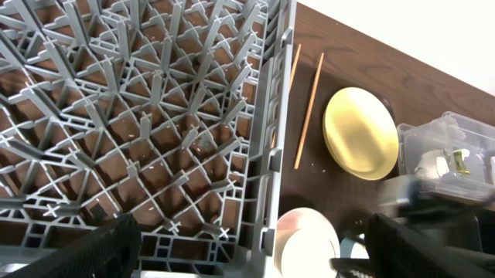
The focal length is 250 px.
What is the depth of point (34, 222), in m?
0.269
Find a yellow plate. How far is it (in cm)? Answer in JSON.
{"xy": [360, 131], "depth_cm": 49.8}
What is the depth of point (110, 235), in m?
0.077
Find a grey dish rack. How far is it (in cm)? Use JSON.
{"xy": [145, 81], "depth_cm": 35.2}
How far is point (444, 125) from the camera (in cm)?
46.0
